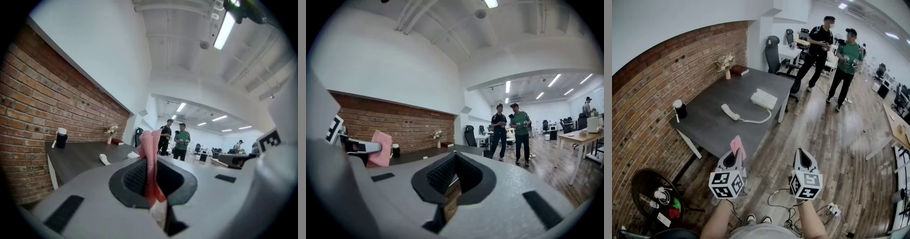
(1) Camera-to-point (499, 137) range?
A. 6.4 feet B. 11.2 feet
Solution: A.
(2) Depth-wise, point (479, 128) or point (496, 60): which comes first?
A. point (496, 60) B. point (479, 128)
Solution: A.
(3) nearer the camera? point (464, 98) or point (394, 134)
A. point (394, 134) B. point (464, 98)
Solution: A.
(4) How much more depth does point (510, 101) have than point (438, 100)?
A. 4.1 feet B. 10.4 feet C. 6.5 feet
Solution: B.
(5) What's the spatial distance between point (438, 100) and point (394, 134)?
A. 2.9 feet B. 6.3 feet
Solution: A.
